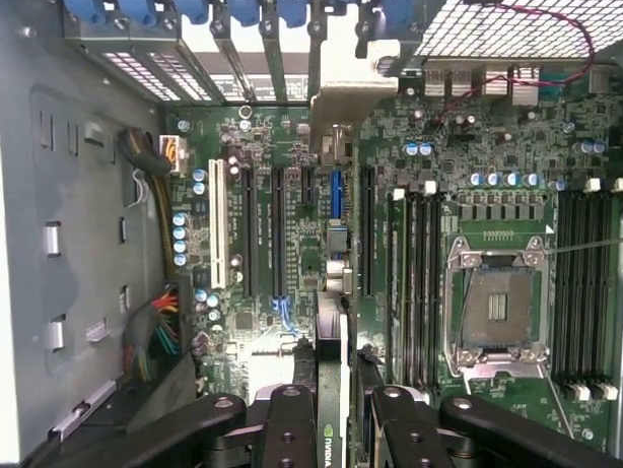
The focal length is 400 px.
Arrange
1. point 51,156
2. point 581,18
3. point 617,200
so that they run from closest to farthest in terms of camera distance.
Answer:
point 51,156
point 581,18
point 617,200

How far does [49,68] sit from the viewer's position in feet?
0.513

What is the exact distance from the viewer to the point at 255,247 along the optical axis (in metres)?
0.276

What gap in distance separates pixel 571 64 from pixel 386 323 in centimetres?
20.6

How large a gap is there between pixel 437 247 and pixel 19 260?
23.6 centimetres

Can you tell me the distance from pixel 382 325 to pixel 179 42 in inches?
8.45

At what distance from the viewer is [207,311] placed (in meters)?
0.280

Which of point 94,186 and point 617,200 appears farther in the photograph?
point 617,200

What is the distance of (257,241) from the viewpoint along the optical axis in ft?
0.911

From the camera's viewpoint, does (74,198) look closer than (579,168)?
Yes

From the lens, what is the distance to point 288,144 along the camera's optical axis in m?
0.276

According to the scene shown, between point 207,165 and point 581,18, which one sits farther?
point 207,165

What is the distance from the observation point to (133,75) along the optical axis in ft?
0.684

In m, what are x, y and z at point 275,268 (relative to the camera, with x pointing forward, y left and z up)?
(0.278, 0.025, -0.024)

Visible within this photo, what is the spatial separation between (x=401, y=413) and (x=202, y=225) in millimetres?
210

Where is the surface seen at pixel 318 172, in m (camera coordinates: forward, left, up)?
(0.277, -0.005, 0.043)

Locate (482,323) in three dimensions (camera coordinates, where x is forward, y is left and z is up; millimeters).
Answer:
(285, -123, -64)

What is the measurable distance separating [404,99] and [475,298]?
0.488 ft

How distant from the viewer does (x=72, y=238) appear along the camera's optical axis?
173mm

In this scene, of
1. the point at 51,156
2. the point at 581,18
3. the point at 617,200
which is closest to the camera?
the point at 51,156

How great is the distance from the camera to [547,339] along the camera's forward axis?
0.945 feet

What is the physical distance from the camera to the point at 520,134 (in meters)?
0.279

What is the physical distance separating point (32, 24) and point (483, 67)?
23.5cm
